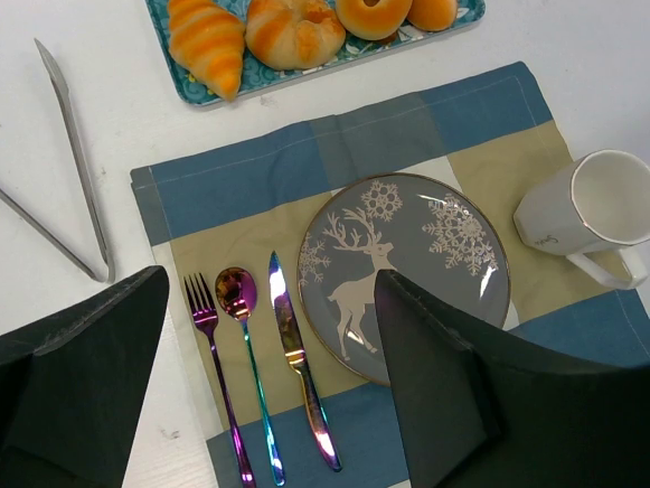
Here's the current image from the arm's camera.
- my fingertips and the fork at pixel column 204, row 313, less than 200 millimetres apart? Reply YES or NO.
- NO
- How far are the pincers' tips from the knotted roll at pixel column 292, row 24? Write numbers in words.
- Three hundred seventy-nine millimetres
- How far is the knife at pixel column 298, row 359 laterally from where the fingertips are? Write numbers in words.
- Right: fifteen millimetres
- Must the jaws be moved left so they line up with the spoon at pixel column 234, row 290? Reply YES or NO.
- YES
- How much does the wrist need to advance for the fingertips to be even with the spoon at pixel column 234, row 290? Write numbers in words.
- One hundred thirty-five millimetres
